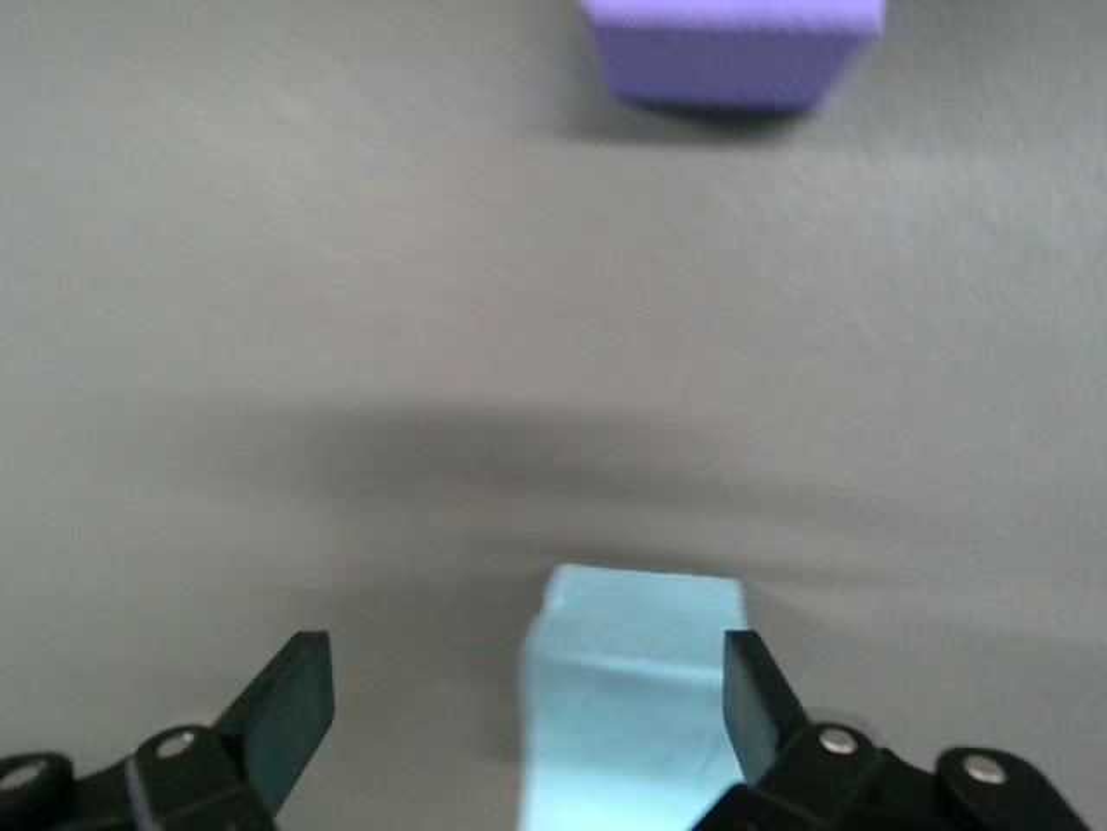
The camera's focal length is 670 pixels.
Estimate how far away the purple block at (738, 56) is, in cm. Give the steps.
Physical span ≈ 6.5 cm
Opposite edges: (597, 56), (858, 56)
Span in the image = 858 − 597 = 261 px
Depth = focal length × physical span ÷ span in the image = 670 × 6.5 ÷ 261 = 16.7 cm
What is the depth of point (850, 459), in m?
0.21
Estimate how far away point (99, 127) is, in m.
0.23
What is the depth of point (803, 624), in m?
0.22
